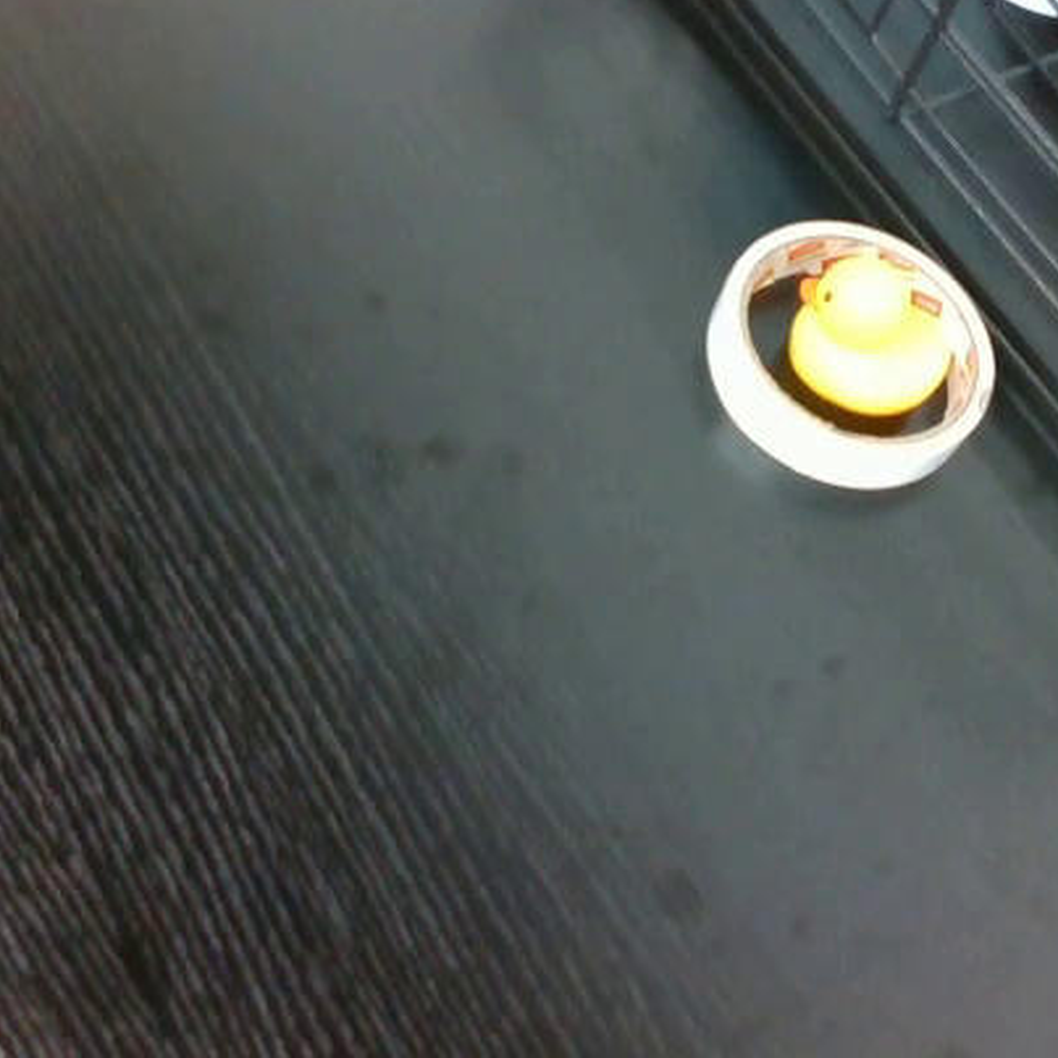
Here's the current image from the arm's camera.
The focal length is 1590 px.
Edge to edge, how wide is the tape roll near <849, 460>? around 9.0 centimeters
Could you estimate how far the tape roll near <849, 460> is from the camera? around 49.0 centimeters
